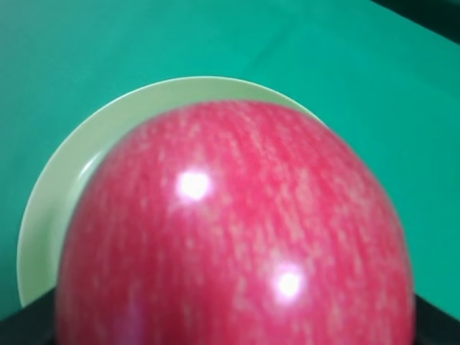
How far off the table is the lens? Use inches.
It's 8.0 inches up.
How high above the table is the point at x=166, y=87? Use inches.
It's 0.8 inches up.
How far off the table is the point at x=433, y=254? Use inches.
Its height is 0.0 inches.
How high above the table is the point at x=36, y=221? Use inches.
Its height is 0.7 inches.
